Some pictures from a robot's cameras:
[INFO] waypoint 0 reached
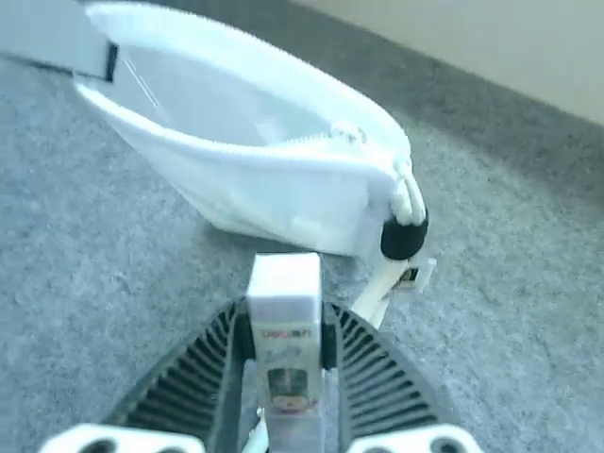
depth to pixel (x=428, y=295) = 31 cm
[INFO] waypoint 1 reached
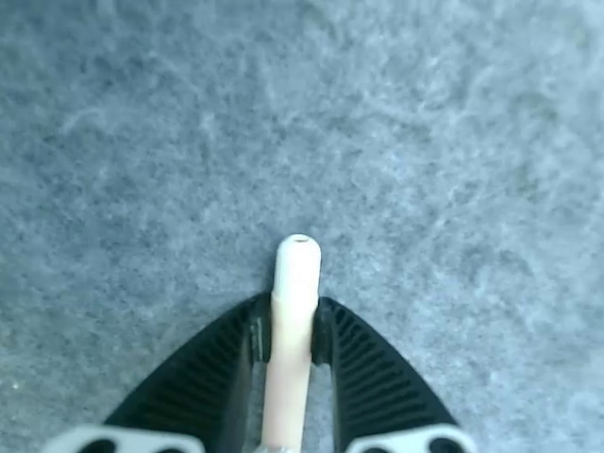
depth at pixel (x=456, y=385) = 13 cm
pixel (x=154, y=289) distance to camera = 12 cm
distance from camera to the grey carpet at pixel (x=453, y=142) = 10 cm
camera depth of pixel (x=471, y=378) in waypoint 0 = 28 cm
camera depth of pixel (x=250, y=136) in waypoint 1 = 10 cm
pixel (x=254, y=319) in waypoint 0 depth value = 11 cm
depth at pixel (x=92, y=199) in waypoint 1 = 11 cm
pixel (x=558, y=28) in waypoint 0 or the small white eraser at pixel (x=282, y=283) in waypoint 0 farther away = pixel (x=558, y=28) in waypoint 0
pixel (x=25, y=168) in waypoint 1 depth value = 11 cm
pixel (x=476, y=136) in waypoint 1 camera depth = 10 cm
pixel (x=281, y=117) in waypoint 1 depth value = 10 cm
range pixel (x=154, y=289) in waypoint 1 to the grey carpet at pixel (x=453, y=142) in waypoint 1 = 9 cm
